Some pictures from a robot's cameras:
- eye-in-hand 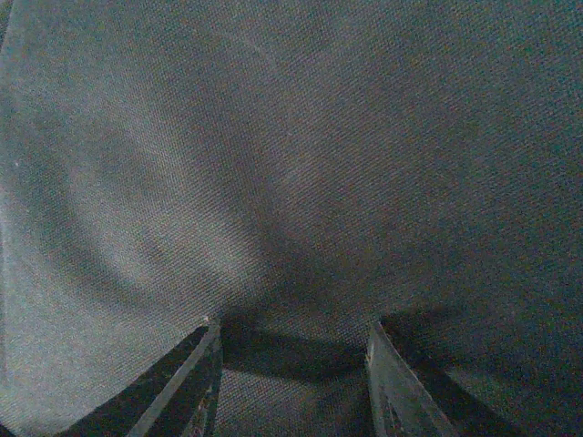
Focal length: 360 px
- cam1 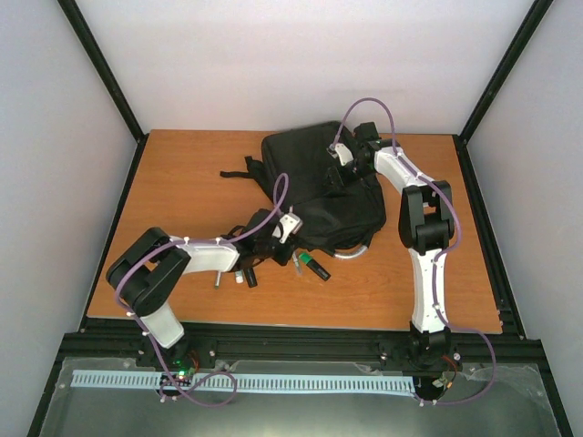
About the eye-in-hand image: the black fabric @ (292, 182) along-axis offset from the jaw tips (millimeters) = 24
